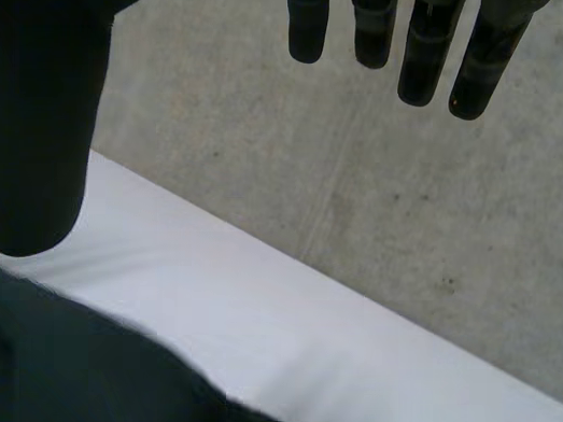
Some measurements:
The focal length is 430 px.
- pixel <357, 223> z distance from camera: 62.0 cm
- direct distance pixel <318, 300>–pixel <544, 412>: 29.4 cm
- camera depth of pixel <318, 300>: 56.3 cm
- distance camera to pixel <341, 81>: 61.2 cm
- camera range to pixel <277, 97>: 66.2 cm
